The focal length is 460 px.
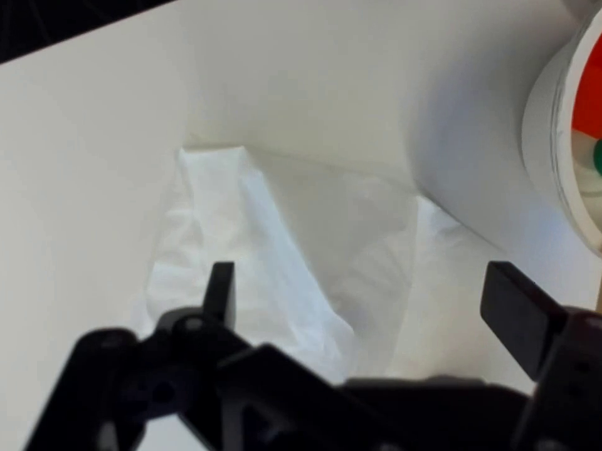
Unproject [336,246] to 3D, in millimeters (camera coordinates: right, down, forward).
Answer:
(20, 12, 260)

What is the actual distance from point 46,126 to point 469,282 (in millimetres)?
248

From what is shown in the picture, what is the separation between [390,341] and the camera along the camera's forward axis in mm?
278

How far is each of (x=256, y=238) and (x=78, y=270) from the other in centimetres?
9.2

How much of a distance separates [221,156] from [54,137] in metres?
0.080

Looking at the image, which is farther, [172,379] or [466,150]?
[466,150]

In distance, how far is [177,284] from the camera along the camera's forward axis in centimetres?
23.9

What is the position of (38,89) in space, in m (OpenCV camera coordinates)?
(-0.123, -0.064, 0.209)

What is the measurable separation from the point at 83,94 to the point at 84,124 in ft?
0.046

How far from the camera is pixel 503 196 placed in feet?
0.927

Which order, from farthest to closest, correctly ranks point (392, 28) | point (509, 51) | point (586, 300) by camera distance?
1. point (586, 300)
2. point (509, 51)
3. point (392, 28)

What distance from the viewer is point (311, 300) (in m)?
0.260

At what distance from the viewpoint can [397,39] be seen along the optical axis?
9.92 inches

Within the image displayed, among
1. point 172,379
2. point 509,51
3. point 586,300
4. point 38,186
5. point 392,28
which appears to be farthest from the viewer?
point 586,300

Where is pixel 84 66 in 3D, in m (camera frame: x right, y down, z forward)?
(-0.103, -0.075, 0.212)

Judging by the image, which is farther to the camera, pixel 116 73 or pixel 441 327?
pixel 441 327

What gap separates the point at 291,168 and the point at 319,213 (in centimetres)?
2.9

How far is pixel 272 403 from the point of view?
0.082m

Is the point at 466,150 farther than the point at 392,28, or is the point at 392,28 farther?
the point at 466,150

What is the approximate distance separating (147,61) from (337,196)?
0.391ft

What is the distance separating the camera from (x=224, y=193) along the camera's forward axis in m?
0.239

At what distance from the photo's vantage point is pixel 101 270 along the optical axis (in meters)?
0.228

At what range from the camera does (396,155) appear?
0.261 m
